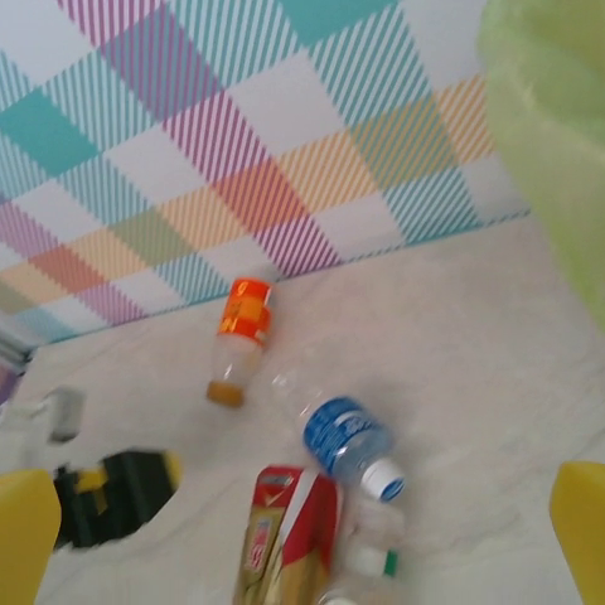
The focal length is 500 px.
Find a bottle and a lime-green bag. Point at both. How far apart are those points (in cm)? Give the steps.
Bottle: at (245, 322), depth ~ 57.5 cm
Lime-green bag: at (595, 81), depth ~ 17.1 cm
Gap in the image plane ~ 19.0 cm
Depth gap = 57.5 - 17.1 = 40.4 cm
Distance = sqrt(gap in the image plane**2 + depth gap**2) = sqrt(19.0**2 + 40.4**2) = 44.6 cm
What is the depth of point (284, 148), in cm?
51.9
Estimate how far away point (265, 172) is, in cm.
54.8
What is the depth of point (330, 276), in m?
0.627
